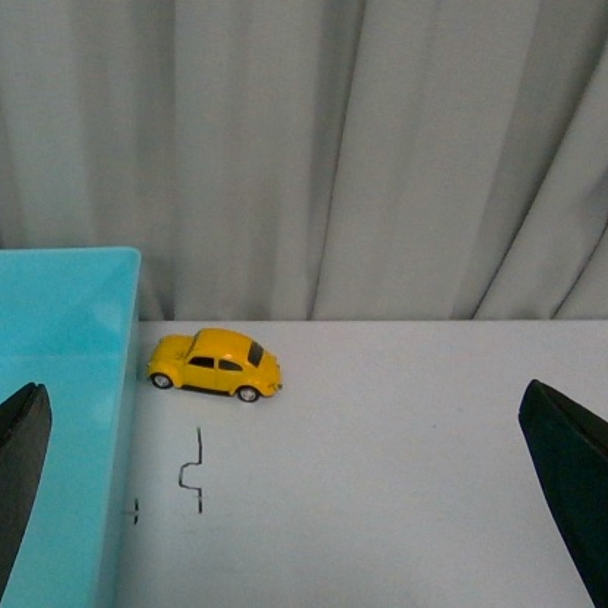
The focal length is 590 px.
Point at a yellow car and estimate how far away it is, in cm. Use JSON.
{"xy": [216, 359], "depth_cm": 44.3}
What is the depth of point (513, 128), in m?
0.450
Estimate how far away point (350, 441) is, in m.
0.430
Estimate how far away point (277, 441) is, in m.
0.429
